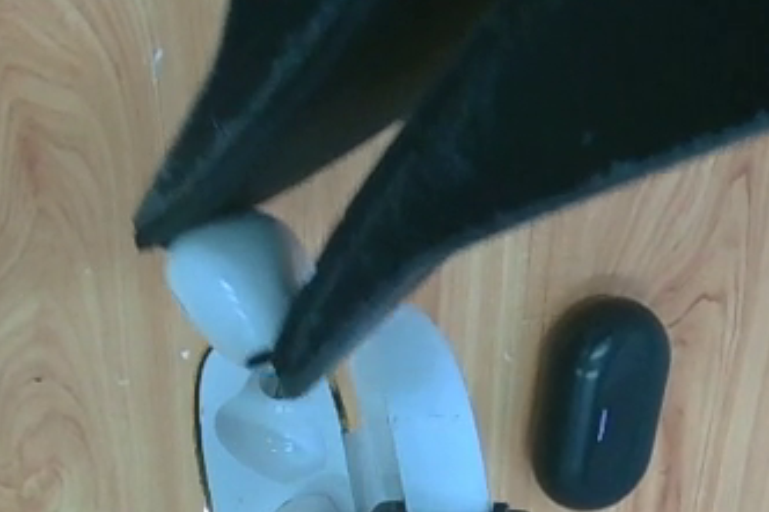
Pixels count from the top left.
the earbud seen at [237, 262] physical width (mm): 15
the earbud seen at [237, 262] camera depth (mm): 106
